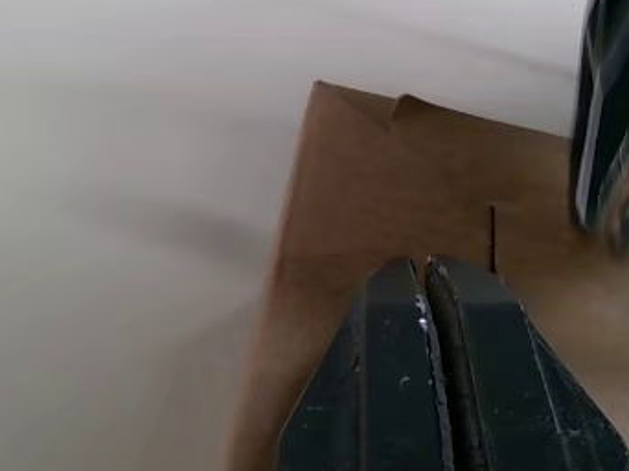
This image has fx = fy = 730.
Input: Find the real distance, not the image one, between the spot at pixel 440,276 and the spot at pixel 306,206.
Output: 0.034 m.
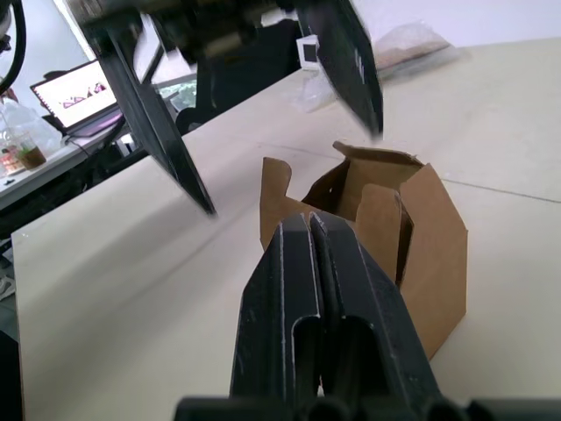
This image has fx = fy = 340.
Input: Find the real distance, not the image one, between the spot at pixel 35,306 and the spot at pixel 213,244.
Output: 0.217 m.
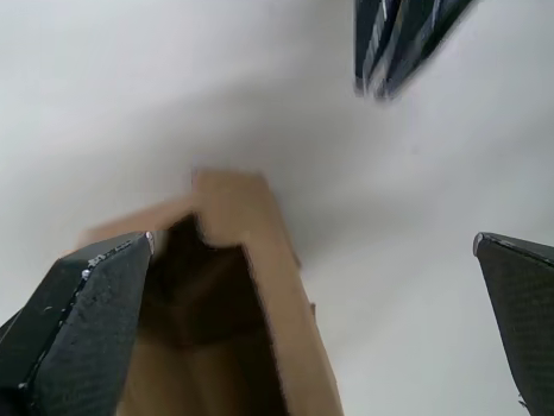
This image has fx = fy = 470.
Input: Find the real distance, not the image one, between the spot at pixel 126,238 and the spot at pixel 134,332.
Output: 0.018 m.
